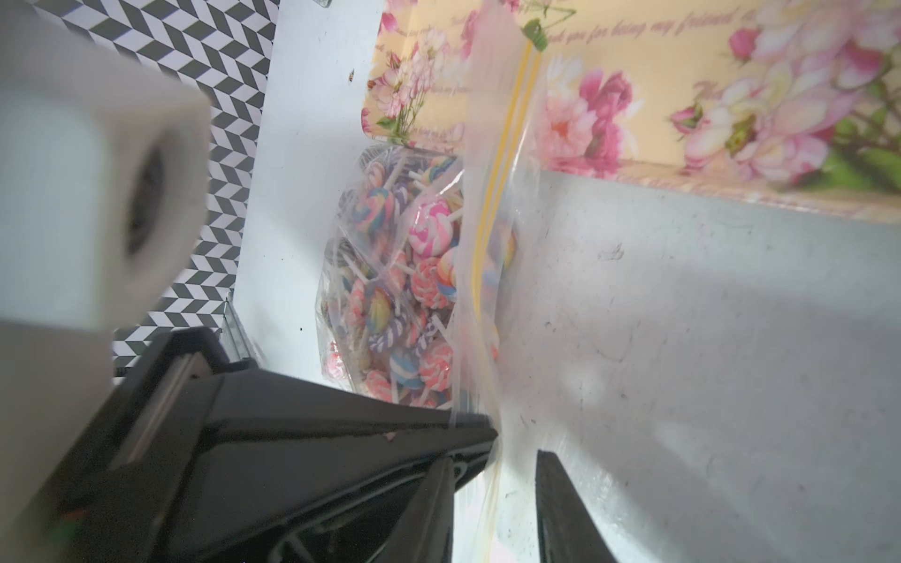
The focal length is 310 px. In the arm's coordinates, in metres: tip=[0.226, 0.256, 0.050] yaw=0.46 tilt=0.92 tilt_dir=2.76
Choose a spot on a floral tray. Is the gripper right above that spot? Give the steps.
Floral tray: at (727, 98)
Where the gripper would land: (550, 444)
Gap right in the picture ≈ 0.065 m
Gap up in the picture ≈ 0.103 m
Picture right, in the arm's axes = (cos(yaw), sin(yaw)) = (cos(0.46), sin(0.46)) = (0.896, 0.444)
Picture up, in the arm's axes = (-sin(yaw), cos(yaw)) = (-0.444, 0.896)
Move = gap right × picture right + gap up × picture up = 0.065 × (0.896, 0.444) + 0.103 × (-0.444, 0.896) = (0.013, 0.121) m
Target = tip + move = (0.226, 0.256) + (0.013, 0.121) = (0.239, 0.377) m
Length of the move = √(0.013² + 0.121²) = 0.122 m
Lined up (within 0.02 m)? 0.122 ≥ 0.02, so no
